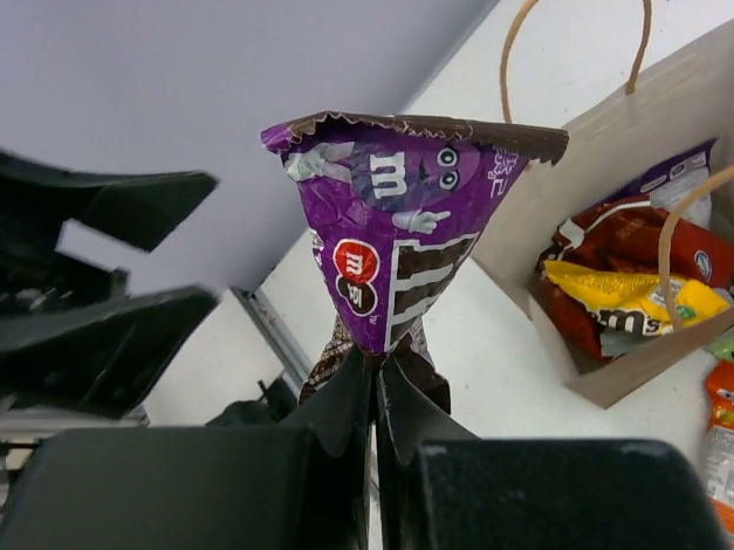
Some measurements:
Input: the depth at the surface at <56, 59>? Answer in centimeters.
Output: 45.4
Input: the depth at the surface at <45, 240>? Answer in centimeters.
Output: 25.9
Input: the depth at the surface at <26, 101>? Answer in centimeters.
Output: 45.9
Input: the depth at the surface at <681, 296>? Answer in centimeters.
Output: 28.7
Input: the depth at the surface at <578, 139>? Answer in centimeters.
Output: 30.0
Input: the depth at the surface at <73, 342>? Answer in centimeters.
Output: 19.6
